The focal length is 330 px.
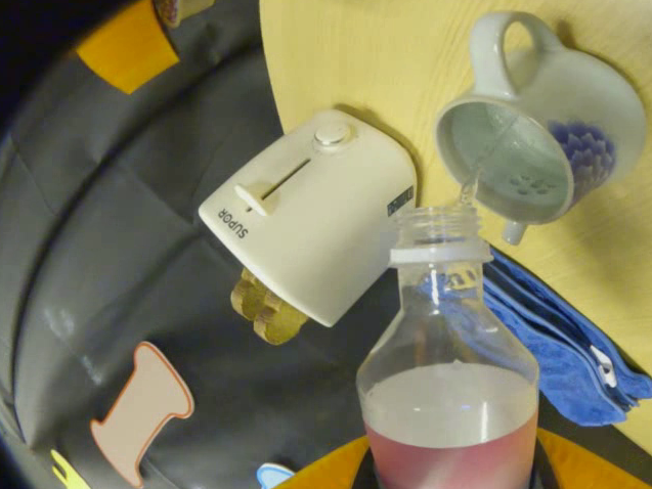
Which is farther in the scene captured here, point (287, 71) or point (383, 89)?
point (287, 71)

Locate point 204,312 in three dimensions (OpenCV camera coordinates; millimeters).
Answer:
(-173, 94, 423)

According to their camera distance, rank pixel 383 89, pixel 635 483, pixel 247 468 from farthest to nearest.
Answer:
pixel 247 468, pixel 383 89, pixel 635 483

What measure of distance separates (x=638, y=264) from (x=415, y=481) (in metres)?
0.214

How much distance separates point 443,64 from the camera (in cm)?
18.5

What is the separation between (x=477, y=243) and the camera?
0.089 metres

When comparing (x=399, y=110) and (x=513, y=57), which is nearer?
(x=513, y=57)

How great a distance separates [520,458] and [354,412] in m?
0.348

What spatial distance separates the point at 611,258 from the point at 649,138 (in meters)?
0.115

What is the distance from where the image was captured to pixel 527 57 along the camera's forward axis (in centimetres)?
10.3

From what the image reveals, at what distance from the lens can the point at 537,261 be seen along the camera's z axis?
0.792ft

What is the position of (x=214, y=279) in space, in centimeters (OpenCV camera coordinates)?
(-16.1, 4.8, 44.5)

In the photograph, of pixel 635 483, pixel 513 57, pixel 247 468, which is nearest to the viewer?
pixel 635 483

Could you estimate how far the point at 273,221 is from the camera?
253 mm

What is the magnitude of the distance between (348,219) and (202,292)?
0.903ft

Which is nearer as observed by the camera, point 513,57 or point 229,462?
point 513,57

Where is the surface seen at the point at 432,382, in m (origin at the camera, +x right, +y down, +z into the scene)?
(0.027, 0.041, 0.076)

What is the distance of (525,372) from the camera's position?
7.3 centimetres

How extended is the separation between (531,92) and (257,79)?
2.136ft

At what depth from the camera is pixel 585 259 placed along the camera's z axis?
0.190m

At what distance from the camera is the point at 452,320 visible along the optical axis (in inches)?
3.36

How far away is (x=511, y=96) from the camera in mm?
98

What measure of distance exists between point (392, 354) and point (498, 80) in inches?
4.64
